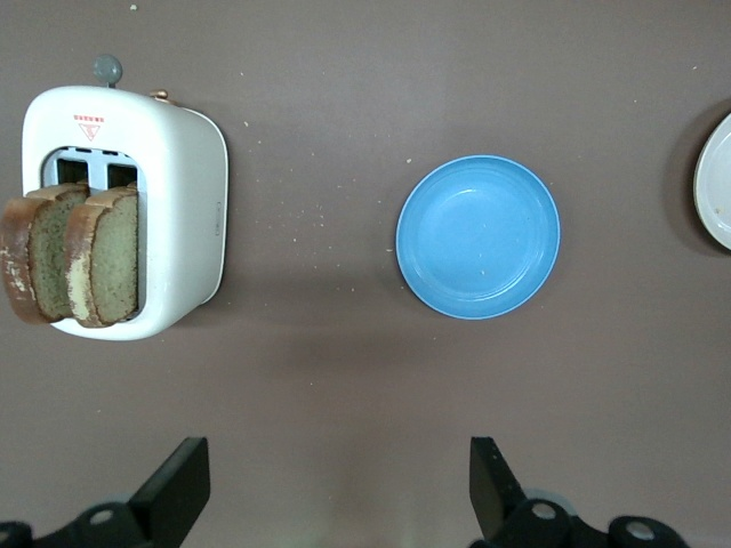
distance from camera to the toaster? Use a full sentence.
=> The camera is separated from the toaster by 0.363 meters.
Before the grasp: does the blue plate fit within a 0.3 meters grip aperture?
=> yes
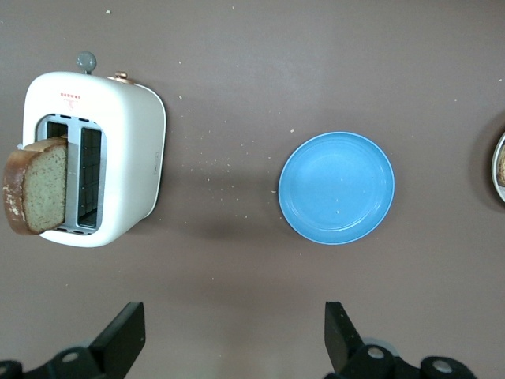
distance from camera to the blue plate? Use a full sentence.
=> The camera is separated from the blue plate by 0.536 meters.
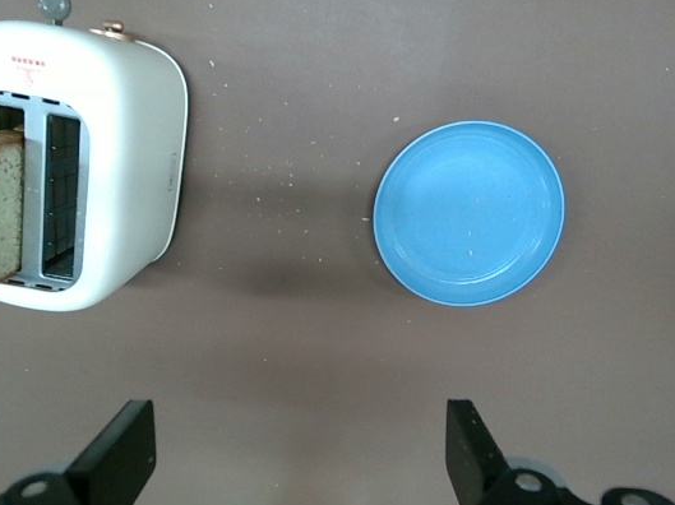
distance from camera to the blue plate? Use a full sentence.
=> The camera is separated from the blue plate by 0.527 meters.
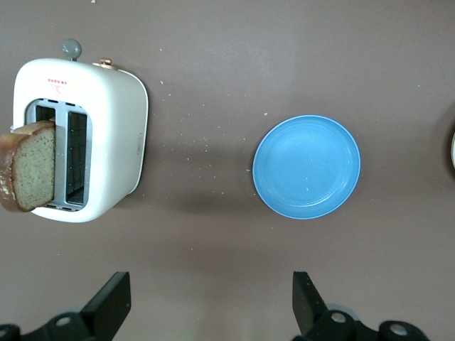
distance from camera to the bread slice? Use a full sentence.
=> The camera is separated from the bread slice by 0.317 meters.
